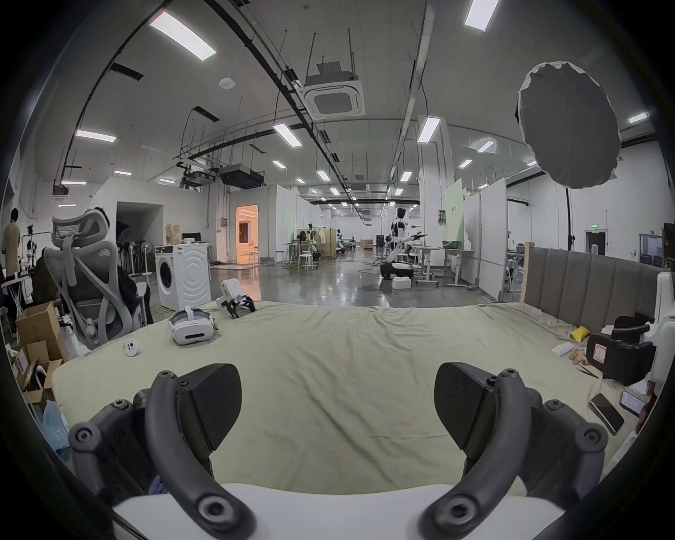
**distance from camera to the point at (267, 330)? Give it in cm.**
Looking through the camera, the point at (267, 330) is about 73.0 cm away.

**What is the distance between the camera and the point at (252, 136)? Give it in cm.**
The point at (252, 136) is at a depth of 399.6 cm.

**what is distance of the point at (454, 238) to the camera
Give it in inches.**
From the viewpoint of this photo, the point at (454, 238) is 138.5 in away.

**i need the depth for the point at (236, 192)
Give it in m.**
Measured from the camera, the point at (236, 192) is 6.845 m away.

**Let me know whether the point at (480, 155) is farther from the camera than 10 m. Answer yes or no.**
no

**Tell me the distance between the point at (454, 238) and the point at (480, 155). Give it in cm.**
From the point at (454, 238) to the point at (480, 155) it is 503.8 cm.

